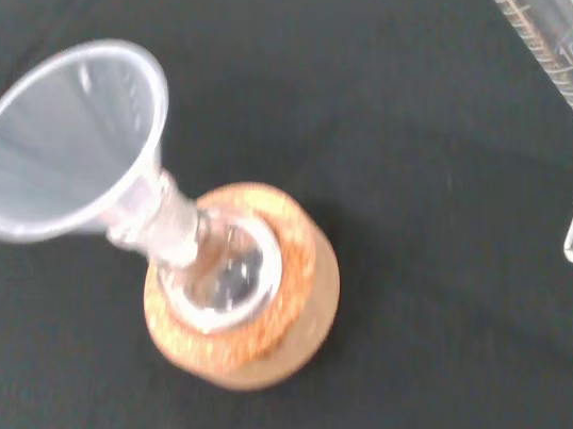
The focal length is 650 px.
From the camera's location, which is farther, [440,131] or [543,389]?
[440,131]

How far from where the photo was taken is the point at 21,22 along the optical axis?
47.0cm

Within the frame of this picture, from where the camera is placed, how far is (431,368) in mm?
247

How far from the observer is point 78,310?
331mm

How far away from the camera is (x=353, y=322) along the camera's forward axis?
268mm

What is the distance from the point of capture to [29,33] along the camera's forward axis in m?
0.460

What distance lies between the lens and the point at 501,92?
0.289 meters

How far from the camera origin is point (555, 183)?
0.260m

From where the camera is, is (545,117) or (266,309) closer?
(266,309)

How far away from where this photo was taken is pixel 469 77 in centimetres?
29.9

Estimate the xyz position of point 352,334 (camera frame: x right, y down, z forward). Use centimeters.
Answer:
(2.7, 5.0, 26.6)

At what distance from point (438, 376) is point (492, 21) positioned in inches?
6.67

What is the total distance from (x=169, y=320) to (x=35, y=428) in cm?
10.6

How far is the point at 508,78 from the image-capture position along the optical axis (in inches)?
11.44

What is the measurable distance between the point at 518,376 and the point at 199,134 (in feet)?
0.669

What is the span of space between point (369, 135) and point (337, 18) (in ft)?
0.263

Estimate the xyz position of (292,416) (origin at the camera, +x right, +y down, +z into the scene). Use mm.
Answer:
(2, 81, 261)

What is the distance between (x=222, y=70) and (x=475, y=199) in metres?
0.167

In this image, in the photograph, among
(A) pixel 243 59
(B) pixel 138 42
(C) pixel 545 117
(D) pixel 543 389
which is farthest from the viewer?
(B) pixel 138 42

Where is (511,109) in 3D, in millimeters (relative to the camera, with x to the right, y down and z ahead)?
(98, -46, 283)

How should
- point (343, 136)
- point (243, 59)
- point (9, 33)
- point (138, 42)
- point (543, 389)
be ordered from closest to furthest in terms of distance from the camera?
1. point (543, 389)
2. point (343, 136)
3. point (243, 59)
4. point (138, 42)
5. point (9, 33)
